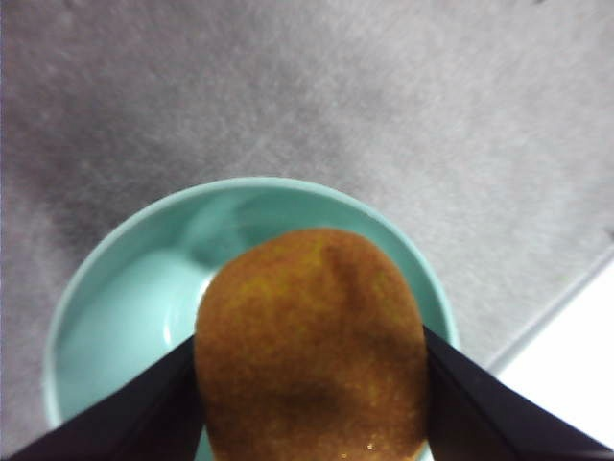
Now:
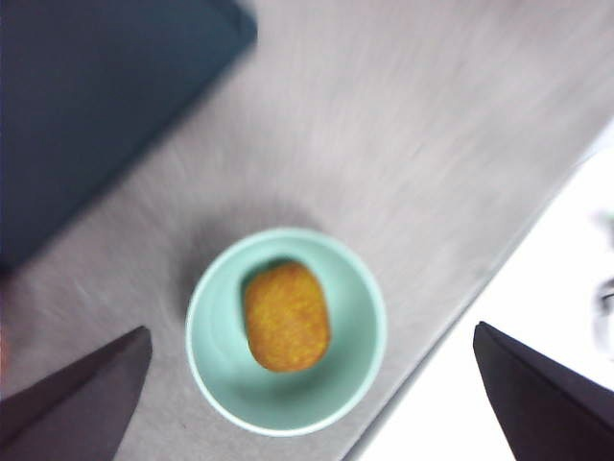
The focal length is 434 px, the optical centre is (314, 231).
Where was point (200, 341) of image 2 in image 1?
[91, 372]
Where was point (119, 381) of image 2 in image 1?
on the gripper
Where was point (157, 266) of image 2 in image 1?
[27, 201]
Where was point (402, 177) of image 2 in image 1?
[509, 41]
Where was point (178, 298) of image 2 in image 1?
[73, 259]
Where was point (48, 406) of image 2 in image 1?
on the gripper
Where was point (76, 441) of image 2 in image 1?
on the gripper
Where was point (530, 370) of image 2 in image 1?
on the gripper
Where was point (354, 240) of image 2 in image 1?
[399, 166]
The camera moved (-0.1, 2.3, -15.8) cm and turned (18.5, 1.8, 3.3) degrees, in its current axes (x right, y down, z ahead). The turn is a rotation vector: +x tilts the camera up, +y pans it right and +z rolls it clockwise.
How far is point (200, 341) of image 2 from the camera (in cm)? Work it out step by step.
In image 1: (91, 372)
Lens distortion: small
Without the rotation = (91, 372) rotated by (-18.5, -1.8, -3.3) degrees = (43, 574)
Shift in y = 574 - 341 = 233 px
Pixels from centre = 574 - 231 = 343 px
Depth = (focal length · move down - pixels from centre · move ahead) / shift = (434 · 2.3 - 343 · (-15.8)) / 233 = (998.2 - (-5419.4)) / 233 = 6417.6 / 233 = 27.5 cm
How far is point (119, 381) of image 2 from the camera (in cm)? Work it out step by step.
In image 1: it moves with the camera, so can't triangulate
Estimated depth ≈ 10.5 cm
